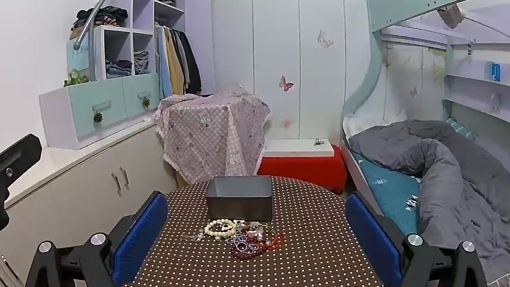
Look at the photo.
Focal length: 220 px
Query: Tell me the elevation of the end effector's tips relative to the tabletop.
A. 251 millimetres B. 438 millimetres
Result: A.
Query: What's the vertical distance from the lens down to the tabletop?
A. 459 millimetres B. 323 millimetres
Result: B.
